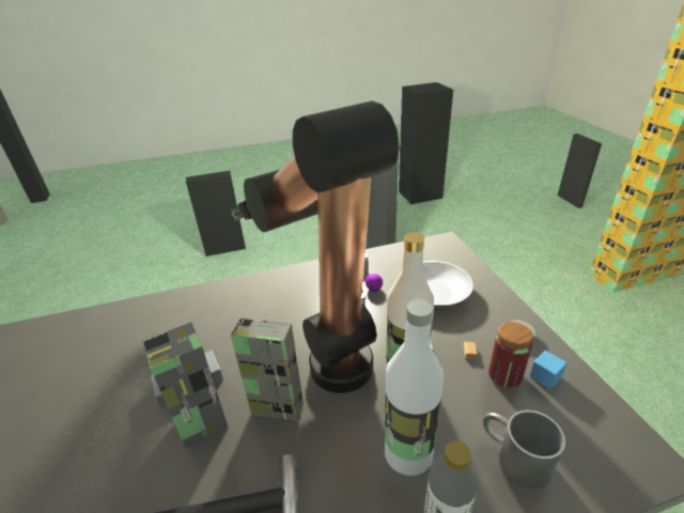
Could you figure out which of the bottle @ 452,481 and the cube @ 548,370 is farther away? cube
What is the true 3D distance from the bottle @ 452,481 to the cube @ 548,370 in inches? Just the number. 13.4
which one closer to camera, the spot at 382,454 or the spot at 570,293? spot at 382,454
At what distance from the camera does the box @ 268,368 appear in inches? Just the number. 26.2
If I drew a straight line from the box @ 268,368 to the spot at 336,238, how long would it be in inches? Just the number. 9.3
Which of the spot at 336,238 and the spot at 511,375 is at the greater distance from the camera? spot at 511,375
